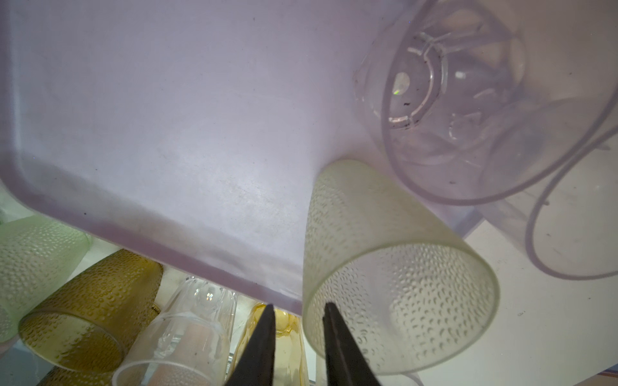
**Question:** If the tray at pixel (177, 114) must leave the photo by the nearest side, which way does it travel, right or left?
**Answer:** left

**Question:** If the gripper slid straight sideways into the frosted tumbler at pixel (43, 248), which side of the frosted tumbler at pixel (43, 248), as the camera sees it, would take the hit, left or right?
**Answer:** right

